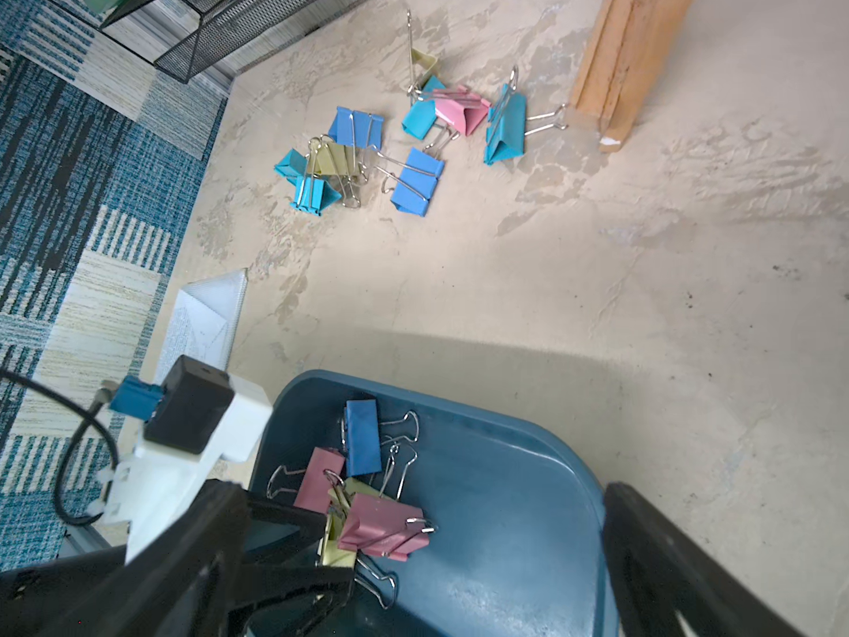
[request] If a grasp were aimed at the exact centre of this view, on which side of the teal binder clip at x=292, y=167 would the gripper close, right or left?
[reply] right
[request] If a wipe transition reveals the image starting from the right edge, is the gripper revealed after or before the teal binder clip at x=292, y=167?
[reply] before
